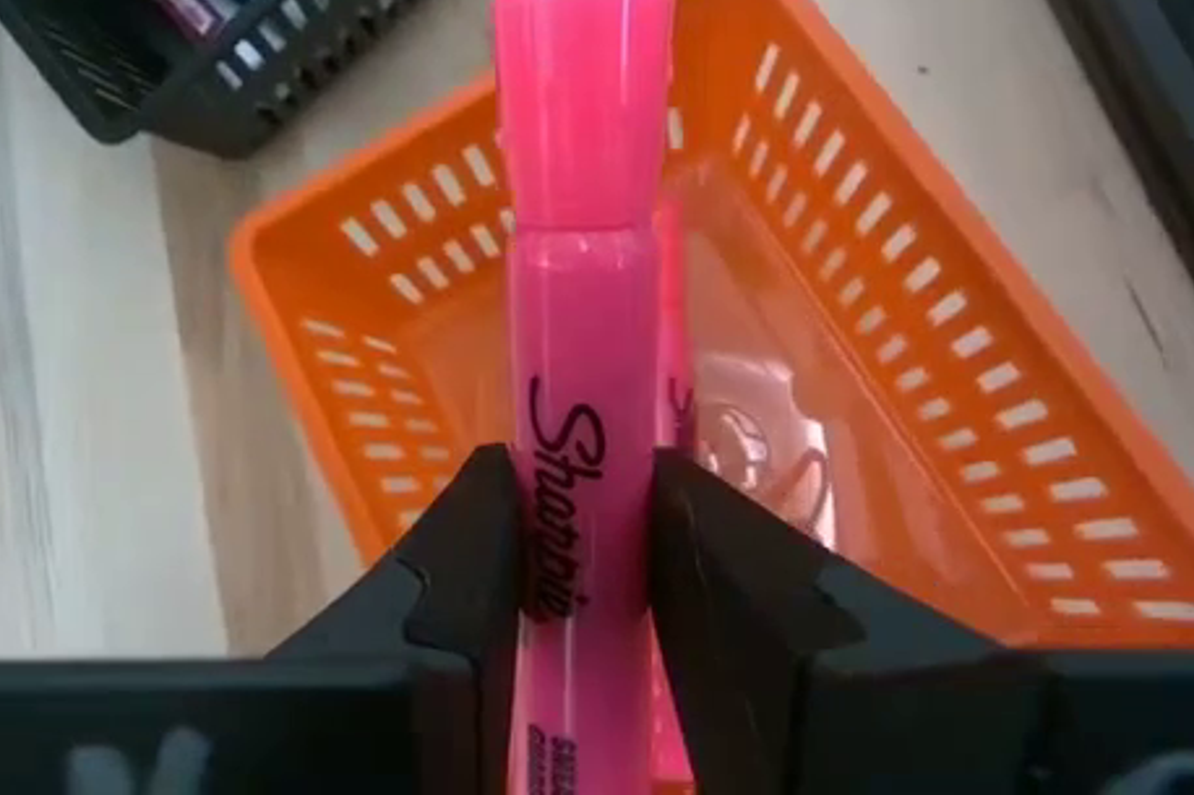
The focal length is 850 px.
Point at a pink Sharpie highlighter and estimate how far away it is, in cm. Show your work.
Position in the image: (580, 24)
Opposite edges: (514, 362), (655, 362)
Apparent size = 655 − 514 = 141 px
Physical size ≈ 1.5 cm
Depth = focal length × physical size / apparent size = 850 × 1.5 / 141 = 9.0 cm
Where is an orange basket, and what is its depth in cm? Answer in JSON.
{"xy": [968, 465], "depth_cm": 15.9}
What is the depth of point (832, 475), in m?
0.177
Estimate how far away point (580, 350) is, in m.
0.087
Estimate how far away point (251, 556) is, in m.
0.202
